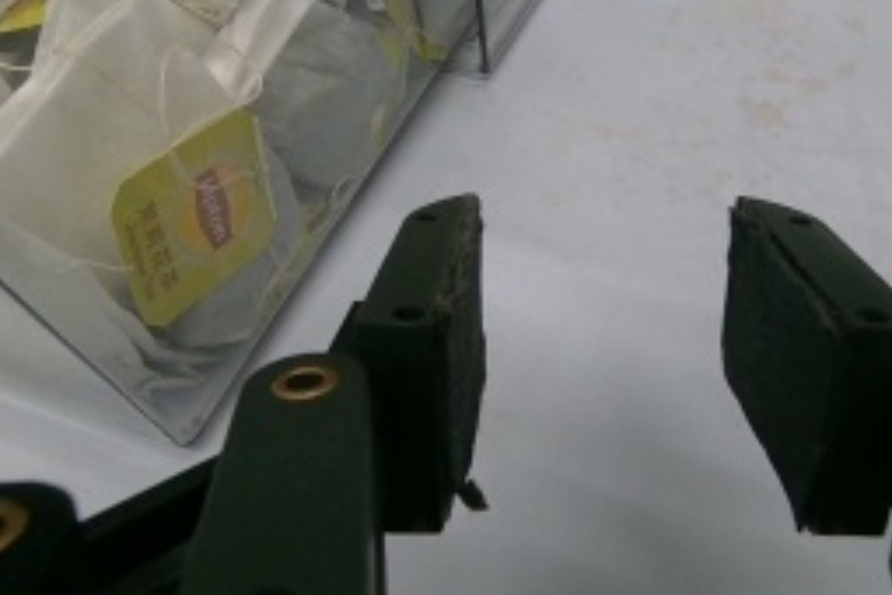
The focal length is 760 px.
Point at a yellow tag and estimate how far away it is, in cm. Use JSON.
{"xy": [194, 208], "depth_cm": 12.2}
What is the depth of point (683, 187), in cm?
17.6
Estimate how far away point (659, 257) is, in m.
0.163
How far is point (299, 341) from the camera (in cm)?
15.2
